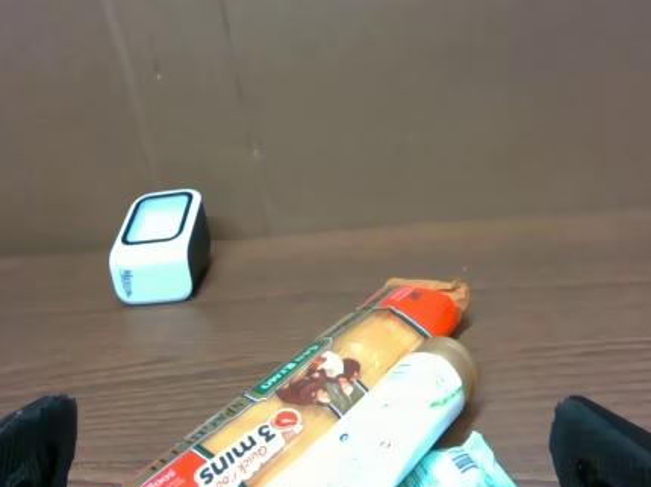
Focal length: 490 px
Q: How much more forward travel do the fingers need to be level with the orange package near (x=218, y=466)?
[1] 123 millimeters
[2] 73 millimeters
A: [1]
Q: Self-check: in my camera frame, up or down to aim at the orange package near (x=218, y=466)?
[1] up
[2] down
A: [2]
Q: teleop check: sideways distance from claw to the white tube near (x=336, y=483)?
A: right: 12 millimeters
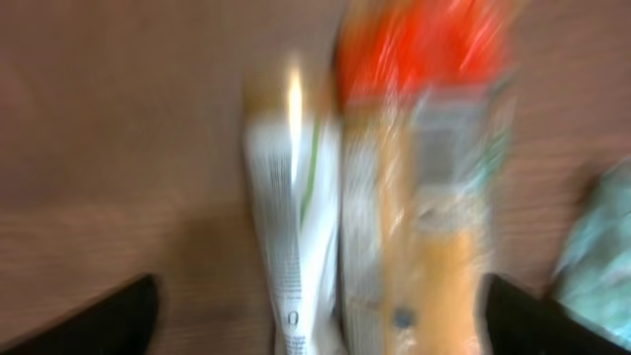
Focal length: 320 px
Q: How much more forward travel do the fingers need to be level with the crinkled pale-green packet near (x=595, y=265)?
[1] 72 millimeters
[2] 33 millimeters
A: [1]
Q: teleop check: sideways distance from claw to the crinkled pale-green packet near (x=595, y=265)?
[1] left: 161 millimeters
[2] right: 161 millimeters
A: [2]
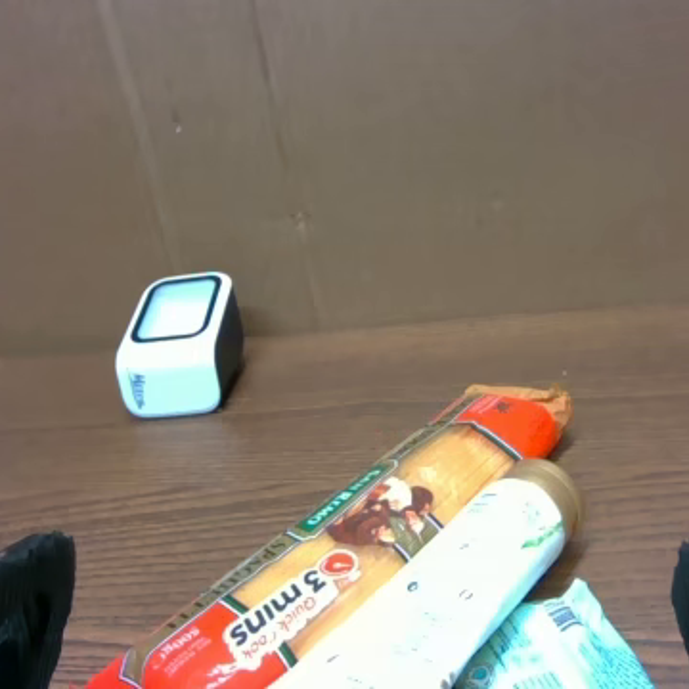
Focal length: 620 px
Q: How much more forward travel do the fingers need to be level with the orange package near (x=236, y=638)?
[1] 180 millimeters
[2] 115 millimeters
[3] 74 millimeters
A: [2]
Q: teleop check: sideways distance from claw to the orange package near (x=236, y=638)?
[1] right: 58 millimeters
[2] left: 58 millimeters
A: [2]
